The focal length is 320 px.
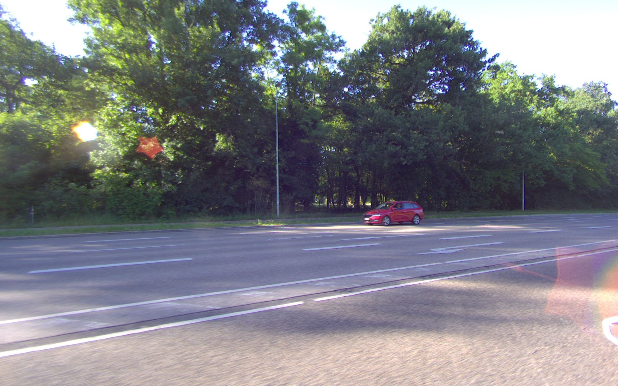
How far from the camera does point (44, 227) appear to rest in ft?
50.4

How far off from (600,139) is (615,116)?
4.74m

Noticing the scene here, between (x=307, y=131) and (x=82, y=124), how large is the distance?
781 inches

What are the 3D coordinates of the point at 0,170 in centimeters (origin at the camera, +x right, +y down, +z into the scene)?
(-1725, -131, 1758)

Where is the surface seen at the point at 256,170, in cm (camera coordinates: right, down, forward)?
(-478, -205, 2773)

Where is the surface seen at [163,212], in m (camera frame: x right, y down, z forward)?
(-10.03, 1.12, 21.52)

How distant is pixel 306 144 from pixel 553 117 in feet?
98.5

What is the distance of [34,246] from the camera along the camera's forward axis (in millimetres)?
10017

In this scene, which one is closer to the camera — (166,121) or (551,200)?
(166,121)

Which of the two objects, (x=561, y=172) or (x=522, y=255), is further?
(x=561, y=172)

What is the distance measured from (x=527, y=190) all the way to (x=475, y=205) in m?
10.6

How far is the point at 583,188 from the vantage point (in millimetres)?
46539

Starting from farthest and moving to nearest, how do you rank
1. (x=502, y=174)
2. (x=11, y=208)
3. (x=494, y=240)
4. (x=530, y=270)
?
(x=502, y=174)
(x=11, y=208)
(x=494, y=240)
(x=530, y=270)

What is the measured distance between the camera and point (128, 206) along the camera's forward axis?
20.3 m

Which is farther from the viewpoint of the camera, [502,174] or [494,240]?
[502,174]

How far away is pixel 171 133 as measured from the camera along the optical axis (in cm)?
2187

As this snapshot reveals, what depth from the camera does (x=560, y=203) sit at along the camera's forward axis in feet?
140

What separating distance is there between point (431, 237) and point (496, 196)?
33.2 meters

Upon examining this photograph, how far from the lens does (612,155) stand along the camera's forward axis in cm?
4286

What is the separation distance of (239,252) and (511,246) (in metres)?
8.18

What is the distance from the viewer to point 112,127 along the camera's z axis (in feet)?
66.1

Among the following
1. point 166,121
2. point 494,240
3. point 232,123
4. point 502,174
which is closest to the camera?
point 494,240

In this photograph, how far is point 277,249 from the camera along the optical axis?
29.2 feet
